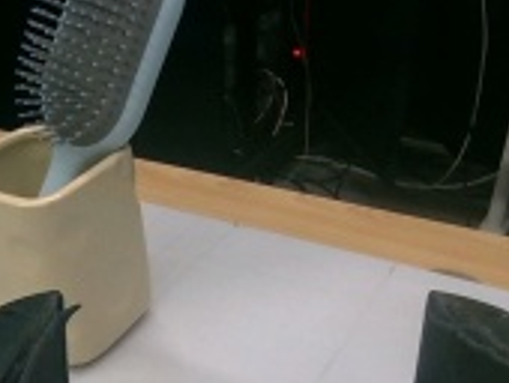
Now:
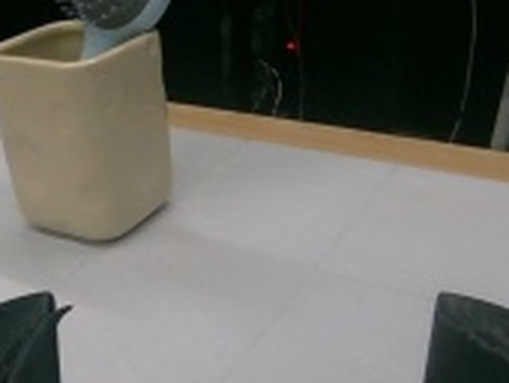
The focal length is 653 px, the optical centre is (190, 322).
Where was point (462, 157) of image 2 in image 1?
[463, 242]
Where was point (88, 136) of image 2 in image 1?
[52, 270]
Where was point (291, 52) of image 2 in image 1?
[297, 59]
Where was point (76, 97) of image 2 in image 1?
[37, 234]
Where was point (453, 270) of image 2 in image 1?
out of view
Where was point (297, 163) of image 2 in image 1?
[287, 257]
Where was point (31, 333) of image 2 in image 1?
on the gripper
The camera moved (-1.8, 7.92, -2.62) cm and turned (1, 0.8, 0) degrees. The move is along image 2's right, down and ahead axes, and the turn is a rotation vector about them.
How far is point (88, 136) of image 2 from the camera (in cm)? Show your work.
Match in image 1: (52, 270)
Lens distortion: small
Without the rotation = (52, 270) rotated by (-1, -0.8, 0) degrees = (43, 281)
Shift in y = 281 - 136 = 145 px
Pixels from centre = 281 - 322 = -41 px
Depth = (focal length · move down - pixels from centre · move ahead) / shift = (653 · 7.92 - (-41) · (-2.62)) / 145 = (5171.76 - 107.42) / 145 = 5064.34 / 145 = 34.9 cm
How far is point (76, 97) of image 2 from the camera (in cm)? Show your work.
Match in image 1: (37, 234)
Lens distortion: small
Without the rotation = (37, 234) rotated by (-1, -0.8, 0) degrees = (28, 245)
Shift in y = 245 - 97 = 148 px
Pixels from centre = 245 - 322 = -77 px
Depth = (focal length · move down - pixels from centre · move ahead) / shift = (653 · 7.92 - (-77) · (-2.62)) / 148 = (5171.76 - 201.74) / 148 = 4970.02 / 148 = 33.6 cm
